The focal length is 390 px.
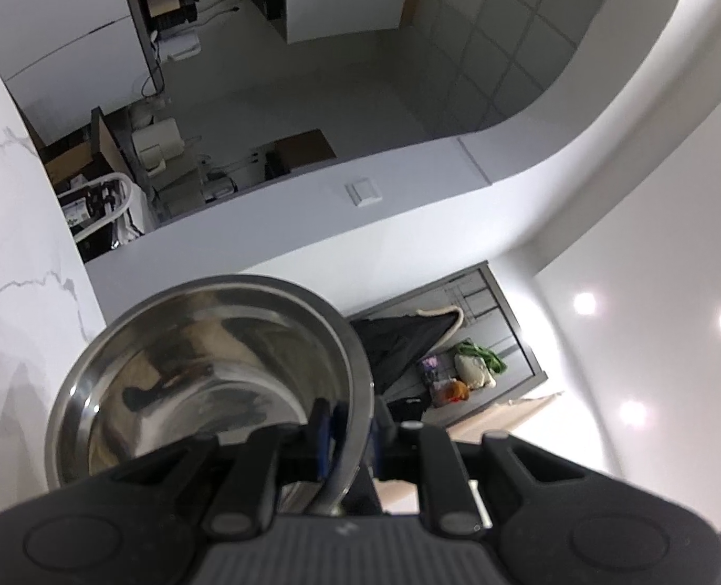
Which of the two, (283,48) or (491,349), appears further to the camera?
(283,48)

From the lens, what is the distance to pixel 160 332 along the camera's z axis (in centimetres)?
17.8

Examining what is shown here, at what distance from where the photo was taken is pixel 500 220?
5.265 feet

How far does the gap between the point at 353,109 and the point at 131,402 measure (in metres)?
2.66

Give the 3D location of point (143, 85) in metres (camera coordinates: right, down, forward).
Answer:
(-1.006, -1.003, 1.441)

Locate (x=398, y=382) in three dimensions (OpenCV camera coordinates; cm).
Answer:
(18.6, 43.2, 183.1)

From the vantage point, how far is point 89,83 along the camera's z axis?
1250 mm

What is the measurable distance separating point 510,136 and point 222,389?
4.765 ft

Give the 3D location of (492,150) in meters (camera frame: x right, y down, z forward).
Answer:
(0.487, -0.525, 1.308)

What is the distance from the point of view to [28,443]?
155 mm

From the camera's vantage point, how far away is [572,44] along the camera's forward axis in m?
1.14

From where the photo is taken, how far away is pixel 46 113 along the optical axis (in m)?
1.23

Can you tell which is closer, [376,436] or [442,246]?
[376,436]

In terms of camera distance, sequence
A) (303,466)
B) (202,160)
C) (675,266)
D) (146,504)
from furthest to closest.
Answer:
(202,160) → (675,266) → (303,466) → (146,504)

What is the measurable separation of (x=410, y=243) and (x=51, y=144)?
1.82 m

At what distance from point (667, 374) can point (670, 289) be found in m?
0.45

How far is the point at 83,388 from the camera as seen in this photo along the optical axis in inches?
5.70

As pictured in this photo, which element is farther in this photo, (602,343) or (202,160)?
(202,160)

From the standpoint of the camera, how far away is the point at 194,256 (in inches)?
41.40

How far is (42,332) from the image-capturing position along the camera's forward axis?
0.728 feet

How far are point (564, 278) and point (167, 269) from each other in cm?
190.8

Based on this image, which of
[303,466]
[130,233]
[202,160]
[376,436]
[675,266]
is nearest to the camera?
[303,466]

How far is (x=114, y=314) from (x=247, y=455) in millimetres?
1113
